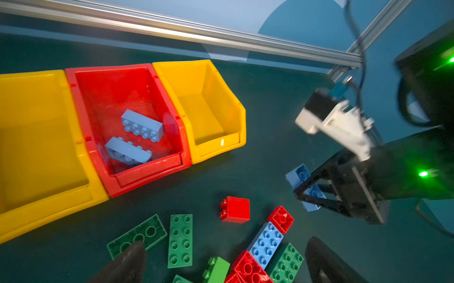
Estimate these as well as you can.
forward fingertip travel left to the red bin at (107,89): 220 millimetres
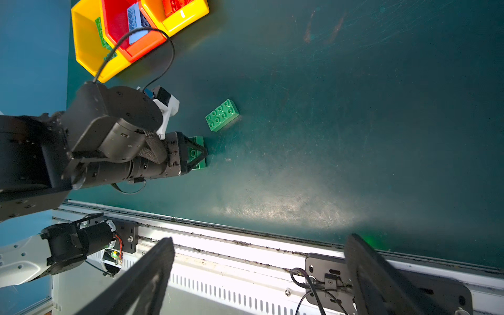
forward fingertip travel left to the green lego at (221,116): 270 millimetres
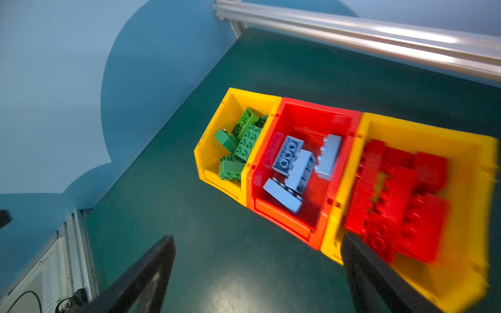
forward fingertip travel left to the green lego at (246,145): 228 millimetres
